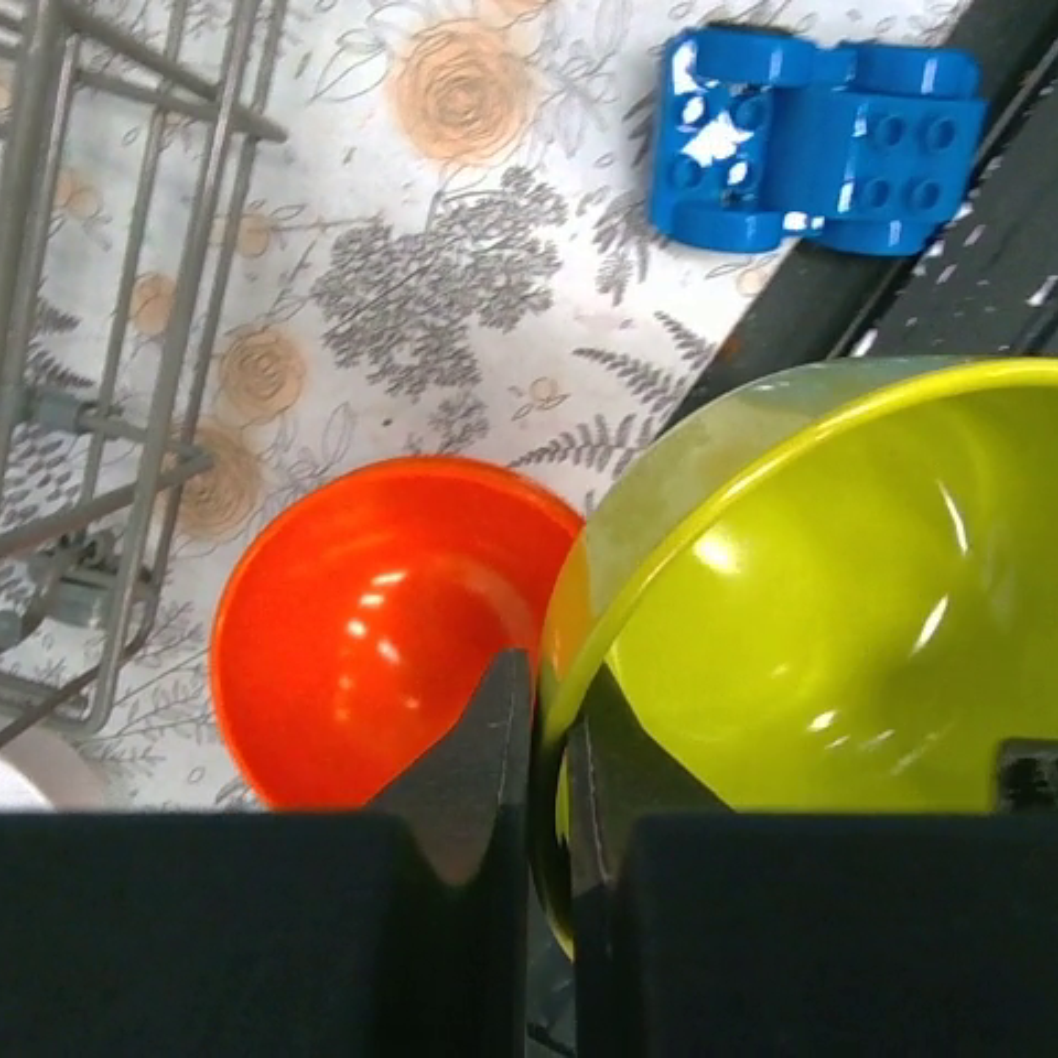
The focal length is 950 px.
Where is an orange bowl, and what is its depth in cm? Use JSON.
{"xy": [391, 585], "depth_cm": 26.3}
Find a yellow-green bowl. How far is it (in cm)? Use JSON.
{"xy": [922, 560], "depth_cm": 16.9}
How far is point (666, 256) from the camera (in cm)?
29.5
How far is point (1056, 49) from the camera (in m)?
0.280
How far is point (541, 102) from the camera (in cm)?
28.4
